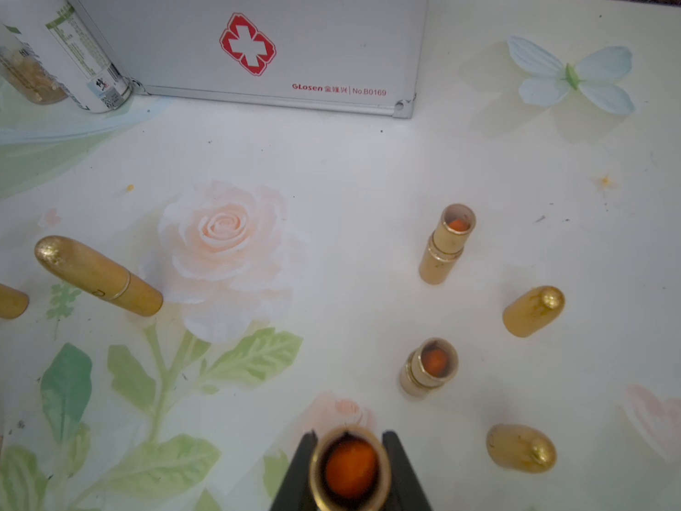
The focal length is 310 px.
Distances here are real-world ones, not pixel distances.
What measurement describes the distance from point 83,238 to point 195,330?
11.7cm

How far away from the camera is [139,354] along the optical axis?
0.630 ft

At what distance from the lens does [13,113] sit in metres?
0.295

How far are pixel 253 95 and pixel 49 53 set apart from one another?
146mm

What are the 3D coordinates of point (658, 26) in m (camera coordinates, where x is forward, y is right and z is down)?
(0.289, 0.297, -0.198)

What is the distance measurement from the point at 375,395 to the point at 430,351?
0.207 feet

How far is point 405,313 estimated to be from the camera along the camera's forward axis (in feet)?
0.627

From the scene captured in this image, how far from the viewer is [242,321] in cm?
19.6

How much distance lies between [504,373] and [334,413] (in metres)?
0.100

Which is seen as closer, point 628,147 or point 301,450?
point 301,450

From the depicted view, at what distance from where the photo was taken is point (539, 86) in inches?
10.49

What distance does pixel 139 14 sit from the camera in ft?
0.754

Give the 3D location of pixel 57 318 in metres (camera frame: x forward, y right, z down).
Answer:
(0.206, -0.187, 0.039)

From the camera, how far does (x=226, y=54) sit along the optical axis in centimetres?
24.2

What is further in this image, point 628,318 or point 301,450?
point 628,318

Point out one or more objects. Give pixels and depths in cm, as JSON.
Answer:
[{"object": "open lipstick tube", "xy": [350, 475], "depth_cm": 6.2}]

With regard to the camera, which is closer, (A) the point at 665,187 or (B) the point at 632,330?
(B) the point at 632,330

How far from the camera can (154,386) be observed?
0.183 metres
